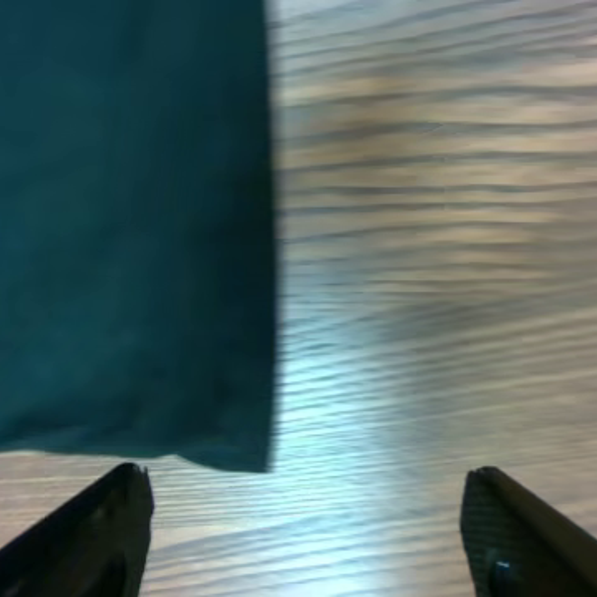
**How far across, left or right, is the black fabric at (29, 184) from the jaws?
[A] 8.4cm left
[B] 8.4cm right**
[A]

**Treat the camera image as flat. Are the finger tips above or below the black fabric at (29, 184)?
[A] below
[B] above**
[A]

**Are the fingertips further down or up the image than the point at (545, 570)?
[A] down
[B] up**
[B]

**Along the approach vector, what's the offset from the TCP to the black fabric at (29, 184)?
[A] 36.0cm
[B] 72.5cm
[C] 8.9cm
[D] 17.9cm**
[C]

